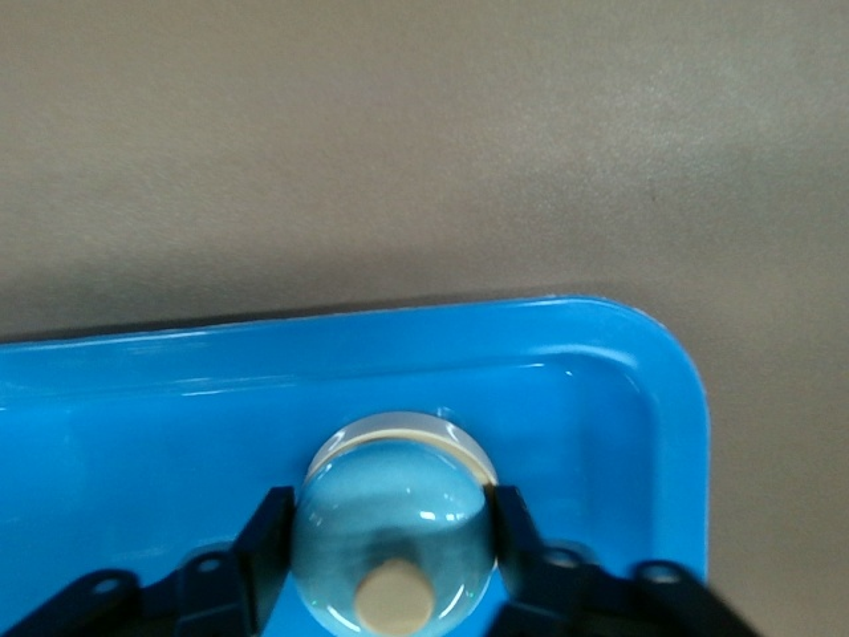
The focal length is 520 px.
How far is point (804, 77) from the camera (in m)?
0.141
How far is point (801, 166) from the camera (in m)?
0.145
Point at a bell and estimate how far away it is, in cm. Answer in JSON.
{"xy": [397, 518], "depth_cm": 12.9}
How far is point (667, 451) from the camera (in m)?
0.127
